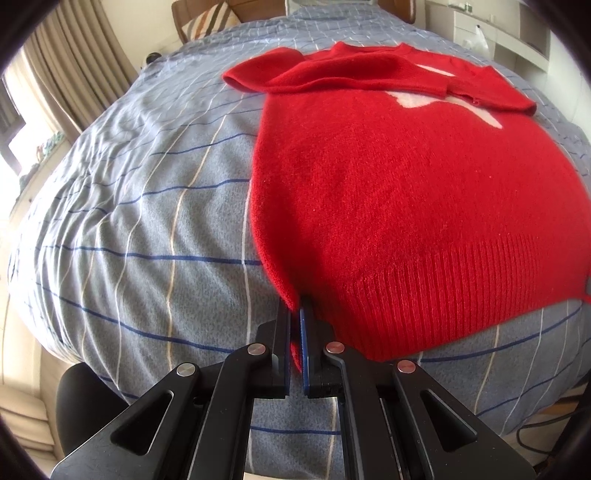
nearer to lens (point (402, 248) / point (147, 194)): point (402, 248)
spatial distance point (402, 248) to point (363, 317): 34 mm
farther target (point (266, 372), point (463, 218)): point (463, 218)
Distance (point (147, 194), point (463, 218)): 213 mm
